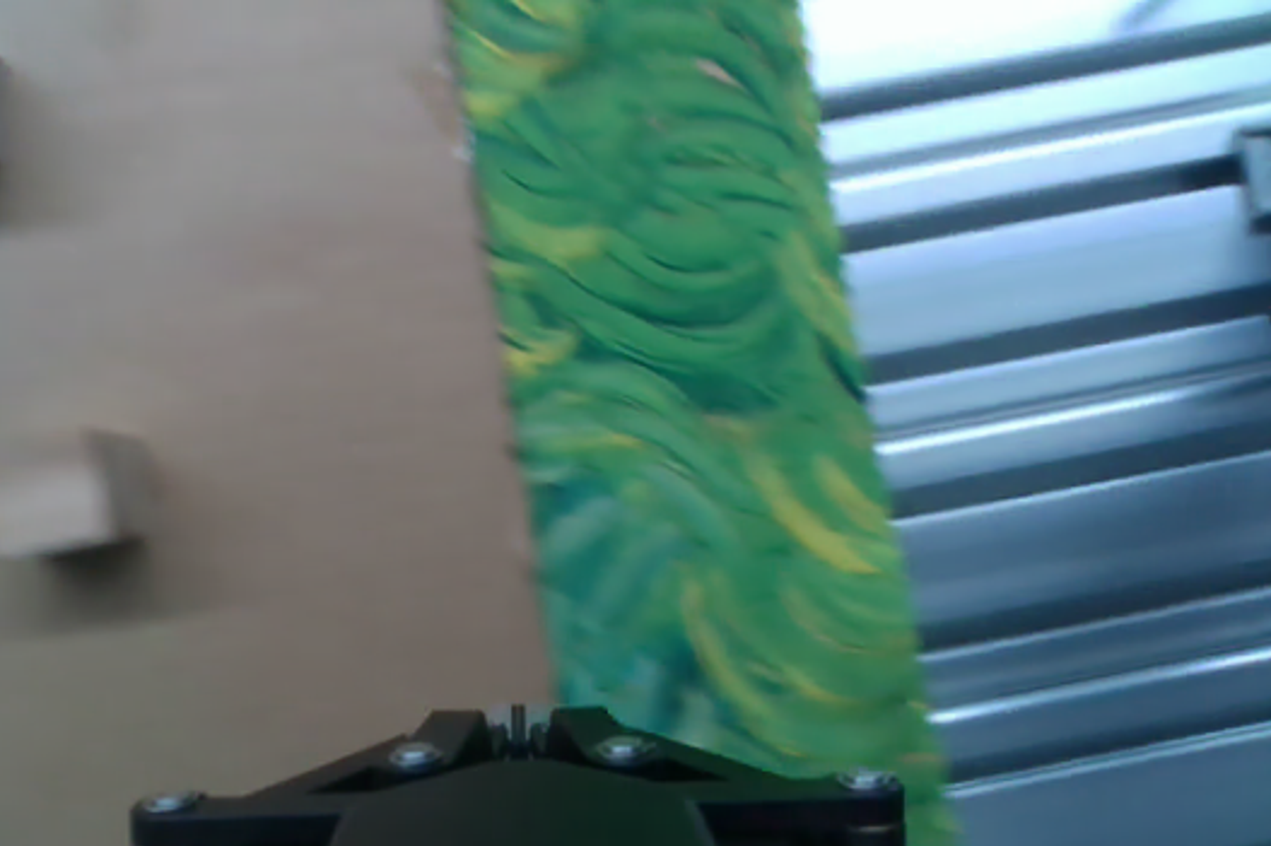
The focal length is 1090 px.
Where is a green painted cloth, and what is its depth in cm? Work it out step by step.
Position in the image: (727, 594)
Edge pixels: (523, 467), (862, 402)
Span in pixels = √((862 - 523)² + (467 - 402)²) = 345 px
Actual span ≈ 10.1 cm
Depth = focal length × actual span / span in pixels = 1090 × 10.1 / 345 = 31.9 cm
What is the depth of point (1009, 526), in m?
0.319
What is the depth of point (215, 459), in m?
0.306
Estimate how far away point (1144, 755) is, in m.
0.318
